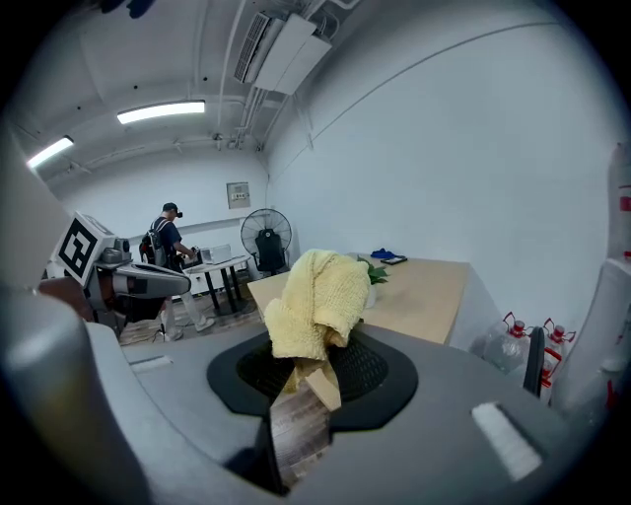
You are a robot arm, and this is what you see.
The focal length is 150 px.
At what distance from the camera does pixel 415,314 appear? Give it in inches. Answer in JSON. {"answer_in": 15.8}
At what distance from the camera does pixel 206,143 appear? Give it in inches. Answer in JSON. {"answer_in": 89.1}
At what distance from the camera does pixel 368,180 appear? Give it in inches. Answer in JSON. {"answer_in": 45.1}
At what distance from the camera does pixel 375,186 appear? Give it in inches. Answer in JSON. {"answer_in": 43.5}
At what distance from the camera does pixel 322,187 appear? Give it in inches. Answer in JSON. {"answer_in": 65.1}
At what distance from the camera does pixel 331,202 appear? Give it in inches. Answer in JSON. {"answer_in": 62.0}
